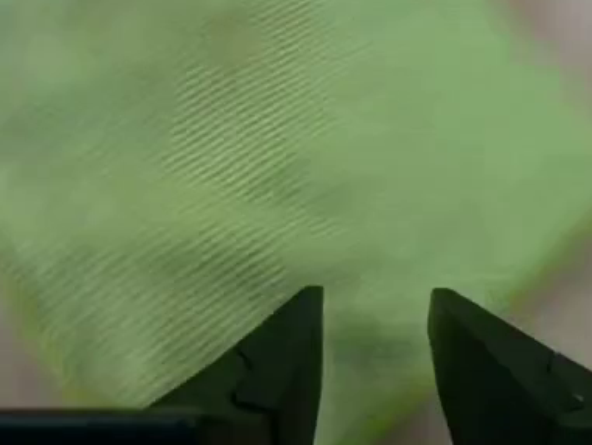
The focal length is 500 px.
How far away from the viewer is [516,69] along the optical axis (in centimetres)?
15.1

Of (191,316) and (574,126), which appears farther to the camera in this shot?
(574,126)

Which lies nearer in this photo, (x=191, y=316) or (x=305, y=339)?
(x=305, y=339)

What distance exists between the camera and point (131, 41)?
13.8 cm

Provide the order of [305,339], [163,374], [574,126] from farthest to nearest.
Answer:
[574,126], [163,374], [305,339]

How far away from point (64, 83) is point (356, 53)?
7.8 cm

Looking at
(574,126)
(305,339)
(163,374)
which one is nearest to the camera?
(305,339)

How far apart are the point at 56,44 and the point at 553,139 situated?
0.14 meters

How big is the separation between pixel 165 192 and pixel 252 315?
3.7 centimetres

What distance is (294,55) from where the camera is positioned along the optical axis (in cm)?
14.3

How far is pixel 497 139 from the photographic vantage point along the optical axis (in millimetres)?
143

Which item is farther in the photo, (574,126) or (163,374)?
(574,126)

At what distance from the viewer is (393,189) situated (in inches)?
5.26

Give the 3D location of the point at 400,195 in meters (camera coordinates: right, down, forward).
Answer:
(0.028, -0.007, 0.133)

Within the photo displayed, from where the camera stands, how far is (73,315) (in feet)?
0.37

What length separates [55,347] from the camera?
11.0cm

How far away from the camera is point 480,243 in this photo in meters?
0.13

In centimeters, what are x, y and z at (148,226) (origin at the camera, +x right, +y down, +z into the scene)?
(-3.5, 0.1, 12.3)

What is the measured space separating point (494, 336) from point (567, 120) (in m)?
0.10

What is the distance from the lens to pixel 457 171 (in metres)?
0.14

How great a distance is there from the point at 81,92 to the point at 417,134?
8.9 cm

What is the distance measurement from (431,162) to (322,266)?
0.143 feet

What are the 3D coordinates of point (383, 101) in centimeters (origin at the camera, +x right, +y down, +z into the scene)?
(2.5, -3.4, 14.2)
